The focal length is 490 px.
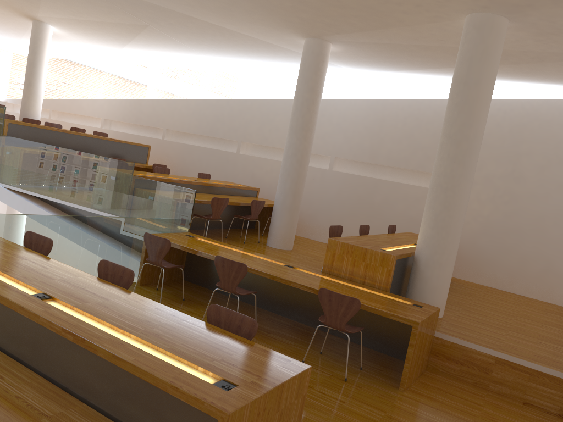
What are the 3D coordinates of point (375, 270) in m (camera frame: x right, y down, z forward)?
(0.96, 0.60, 4.98)

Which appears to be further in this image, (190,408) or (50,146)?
(50,146)

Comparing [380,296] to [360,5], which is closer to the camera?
[380,296]

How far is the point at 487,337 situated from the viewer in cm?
480

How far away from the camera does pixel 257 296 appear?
563 cm

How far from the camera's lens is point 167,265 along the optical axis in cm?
525

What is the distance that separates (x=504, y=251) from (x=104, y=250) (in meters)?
5.98

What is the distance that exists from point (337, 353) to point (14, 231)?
3.19m

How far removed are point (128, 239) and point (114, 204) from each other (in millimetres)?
1504

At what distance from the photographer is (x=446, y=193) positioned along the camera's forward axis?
506 centimetres

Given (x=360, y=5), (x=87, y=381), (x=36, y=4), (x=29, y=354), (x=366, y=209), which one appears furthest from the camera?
(x=36, y=4)

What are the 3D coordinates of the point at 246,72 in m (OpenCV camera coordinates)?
(-0.76, -2.96, 10.44)

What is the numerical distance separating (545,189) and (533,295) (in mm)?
1637

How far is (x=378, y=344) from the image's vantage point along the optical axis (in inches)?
193

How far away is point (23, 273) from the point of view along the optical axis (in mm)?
3298

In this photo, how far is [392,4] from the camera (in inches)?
208

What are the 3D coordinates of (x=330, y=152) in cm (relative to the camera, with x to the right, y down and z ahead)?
(93, -111, 927)

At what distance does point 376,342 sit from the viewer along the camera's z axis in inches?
193

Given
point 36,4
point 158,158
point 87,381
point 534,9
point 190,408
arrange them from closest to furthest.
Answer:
point 190,408
point 87,381
point 534,9
point 36,4
point 158,158

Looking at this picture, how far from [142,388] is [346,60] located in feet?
23.4

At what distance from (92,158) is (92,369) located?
5.10m

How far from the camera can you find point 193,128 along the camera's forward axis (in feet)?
36.0
